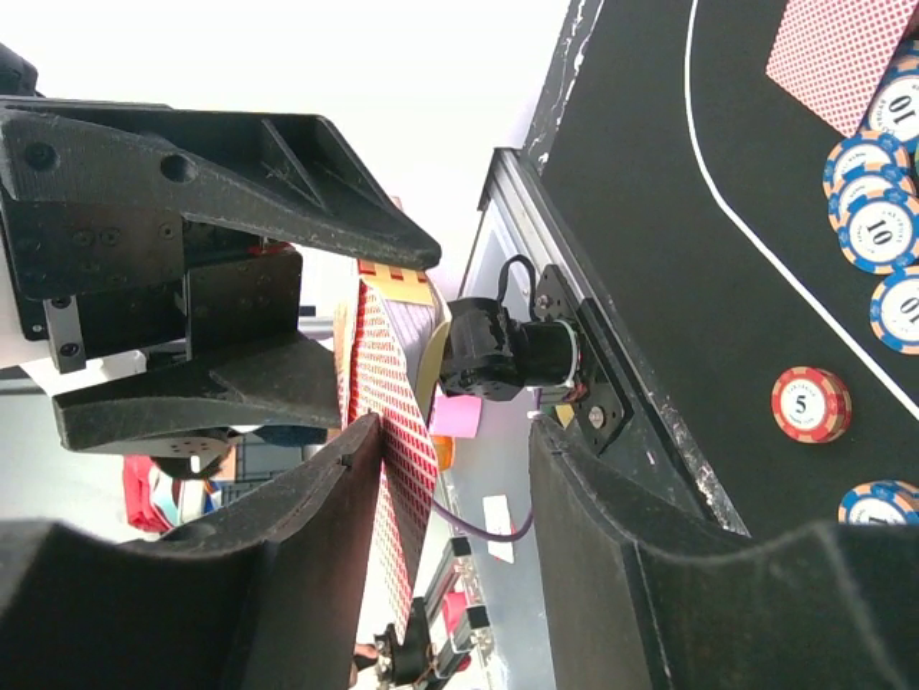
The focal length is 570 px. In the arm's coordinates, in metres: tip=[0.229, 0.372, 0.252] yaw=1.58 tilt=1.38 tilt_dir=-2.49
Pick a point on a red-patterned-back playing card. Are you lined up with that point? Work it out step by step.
Red-patterned-back playing card: at (834, 46)
Going straight down, the gripper lands at: (454, 425)
Error right in the image ≈ -0.057 m (as if seen from straight overhead; perspective puts the point's pixel right of the landing spot)
Error up in the image ≈ 0.177 m
Image right, in the arm's axes = (cos(yaw), sin(yaw)) = (cos(1.58), sin(1.58)) = (-0.009, 1.000)
Image up, in the arm's axes = (-sin(yaw), cos(yaw)) = (-1.000, -0.009)
Move = error right × image right + error up × image up = -0.057 × (-0.009, 1.000) + 0.177 × (-1.000, -0.009) = (-0.176, -0.059) m
Target = tip + move = (0.229, 0.372) + (-0.176, -0.059) = (0.053, 0.313) m
Length of the move = √((-0.176)² + (-0.059)²) = 0.186 m
Lined up (within 0.02 m)? 0.186 ≥ 0.02, so no
